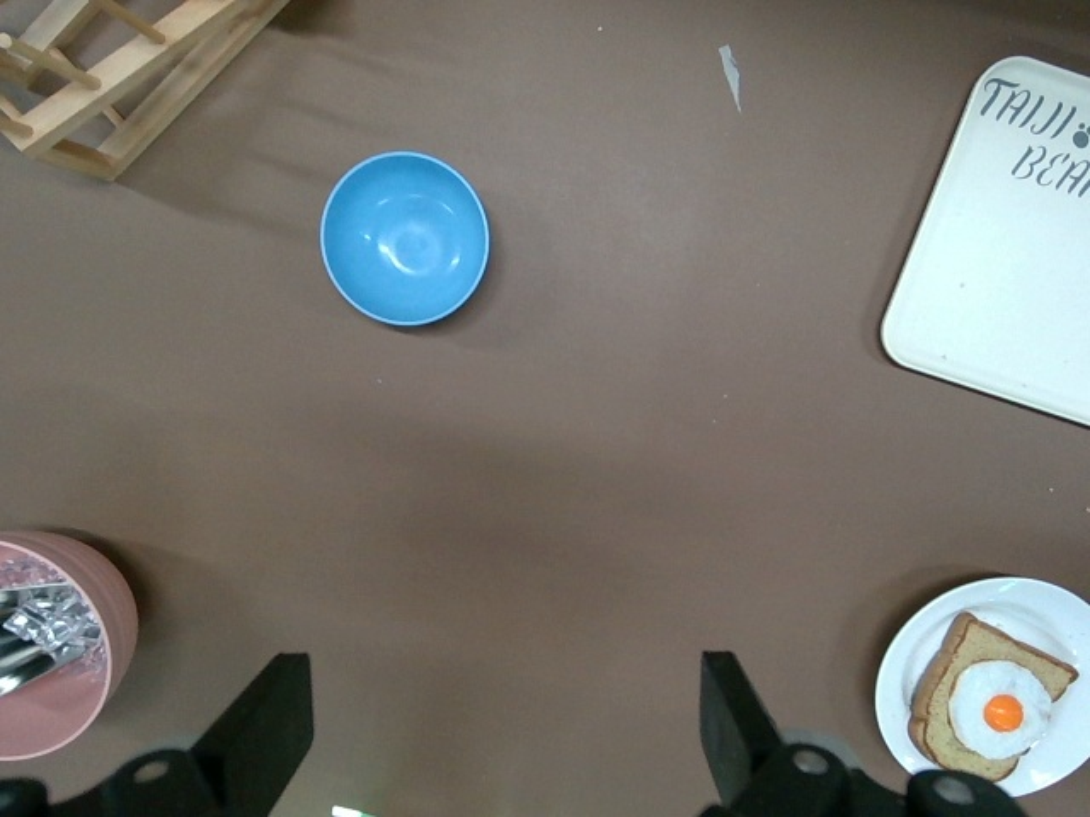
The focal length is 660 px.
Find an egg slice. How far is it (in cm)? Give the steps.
Pixel: (1000, 705)
Opposite edges: (961, 672), (1032, 743)
Apparent span = √((1032 − 961)² + (743 − 672)²) = 100 px
True span ≈ 9.1 cm
Depth = focal length × true span ÷ apparent span = 660 × 9.1 ÷ 100 = 60.1 cm
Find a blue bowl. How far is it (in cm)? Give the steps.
Pixel: (402, 220)
Opposite edges: (404, 152), (404, 324)
Apparent span = 324 − 152 = 172 px
True span ≈ 13.5 cm
Depth = focal length × true span ÷ apparent span = 660 × 13.5 ÷ 172 = 51.8 cm
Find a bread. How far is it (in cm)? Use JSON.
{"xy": [971, 642], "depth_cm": 57.5}
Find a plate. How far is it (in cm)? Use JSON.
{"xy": [1039, 613], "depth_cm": 59.2}
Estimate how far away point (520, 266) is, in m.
0.568
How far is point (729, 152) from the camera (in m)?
0.550
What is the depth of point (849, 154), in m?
0.548
